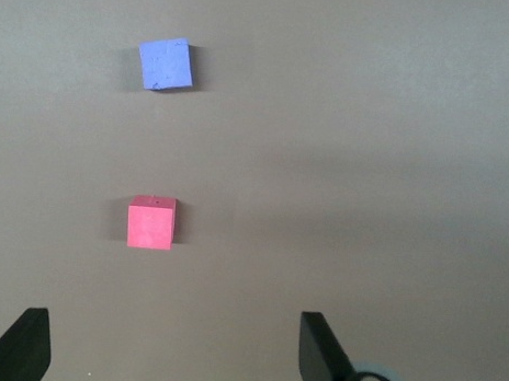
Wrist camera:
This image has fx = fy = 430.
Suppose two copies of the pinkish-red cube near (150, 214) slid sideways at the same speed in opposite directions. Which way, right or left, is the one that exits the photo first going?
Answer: left
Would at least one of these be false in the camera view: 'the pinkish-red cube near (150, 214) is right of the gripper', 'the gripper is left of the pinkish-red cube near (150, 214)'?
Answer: yes
